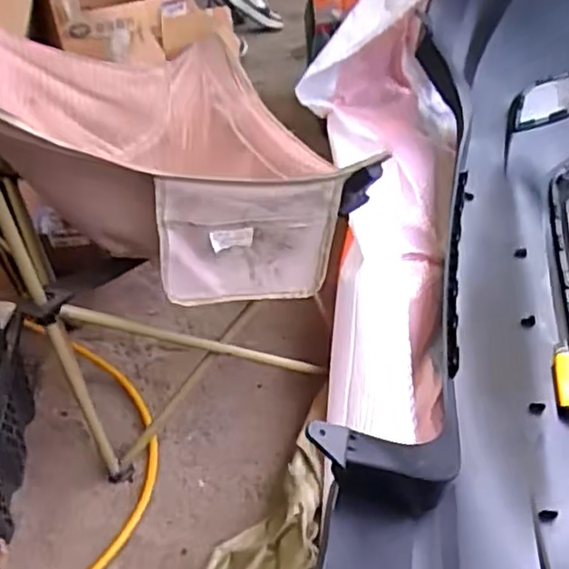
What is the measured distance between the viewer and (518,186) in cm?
153.9

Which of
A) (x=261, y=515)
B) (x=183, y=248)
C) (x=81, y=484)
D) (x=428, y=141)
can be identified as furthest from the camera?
(x=428, y=141)

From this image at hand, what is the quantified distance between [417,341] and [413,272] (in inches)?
6.77

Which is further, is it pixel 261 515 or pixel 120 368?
pixel 120 368

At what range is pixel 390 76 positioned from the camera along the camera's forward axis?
66.68 inches

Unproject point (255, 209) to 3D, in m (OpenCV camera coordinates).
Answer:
(-0.034, -0.088, 0.801)

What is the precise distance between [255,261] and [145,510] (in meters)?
0.43

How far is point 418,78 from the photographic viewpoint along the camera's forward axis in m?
1.72

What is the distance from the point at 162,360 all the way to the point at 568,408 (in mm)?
709

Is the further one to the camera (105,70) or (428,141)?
(428,141)

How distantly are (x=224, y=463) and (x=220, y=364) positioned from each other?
0.683 feet

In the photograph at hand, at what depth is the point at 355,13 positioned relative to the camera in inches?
60.09

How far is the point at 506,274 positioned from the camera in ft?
4.27

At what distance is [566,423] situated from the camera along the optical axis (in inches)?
39.23

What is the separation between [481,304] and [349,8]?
73.9 centimetres

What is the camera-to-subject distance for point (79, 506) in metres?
1.01

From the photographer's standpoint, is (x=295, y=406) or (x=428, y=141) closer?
(x=295, y=406)

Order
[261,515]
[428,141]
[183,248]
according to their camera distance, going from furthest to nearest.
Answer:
[428,141] → [261,515] → [183,248]

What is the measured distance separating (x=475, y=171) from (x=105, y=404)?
2.968 ft

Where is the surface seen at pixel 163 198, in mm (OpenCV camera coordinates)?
(-140, -97, 774)

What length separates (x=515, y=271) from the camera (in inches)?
52.28

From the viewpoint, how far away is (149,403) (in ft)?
3.87

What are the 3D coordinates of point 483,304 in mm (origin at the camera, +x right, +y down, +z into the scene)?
(363, 39, 1221)
